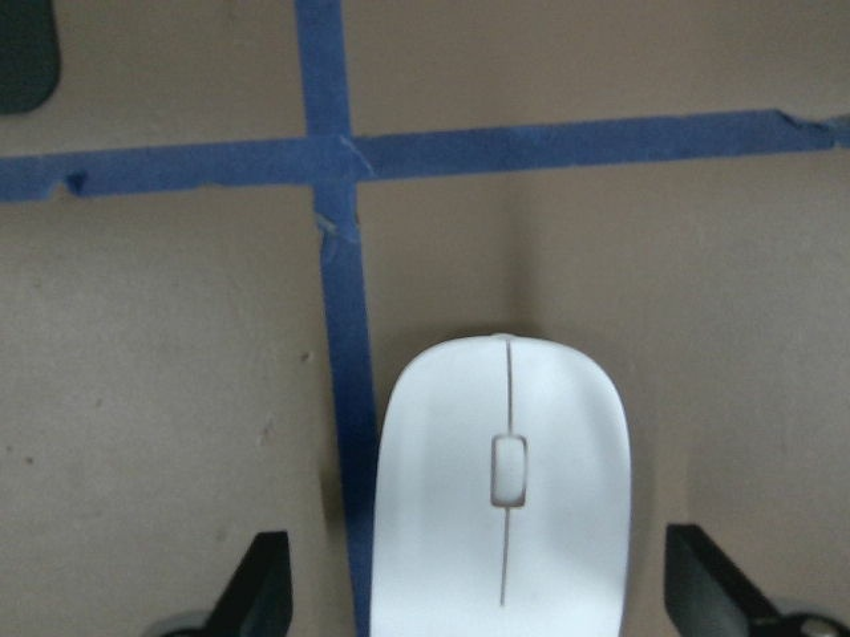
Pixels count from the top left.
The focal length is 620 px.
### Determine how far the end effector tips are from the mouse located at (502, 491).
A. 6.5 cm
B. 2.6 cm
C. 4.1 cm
B.

